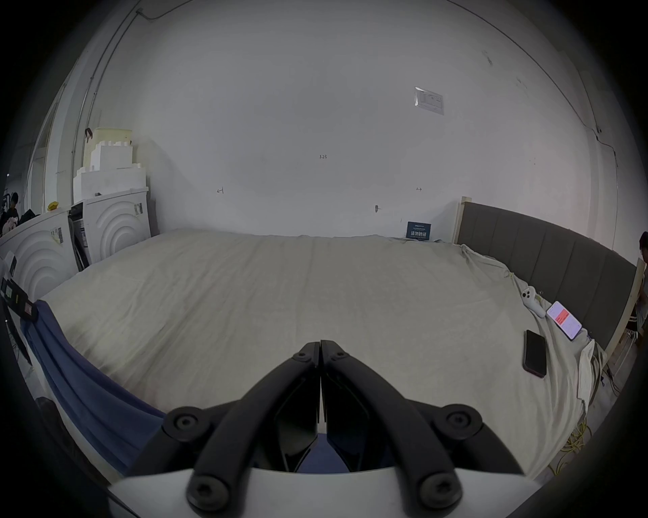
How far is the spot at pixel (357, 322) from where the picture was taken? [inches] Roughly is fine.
15in
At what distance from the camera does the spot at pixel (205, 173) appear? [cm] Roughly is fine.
100cm
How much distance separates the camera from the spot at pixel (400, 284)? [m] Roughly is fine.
0.56m
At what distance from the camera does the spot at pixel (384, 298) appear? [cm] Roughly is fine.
49cm
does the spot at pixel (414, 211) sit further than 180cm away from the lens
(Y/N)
N
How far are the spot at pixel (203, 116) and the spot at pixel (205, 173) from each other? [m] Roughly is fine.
0.41m
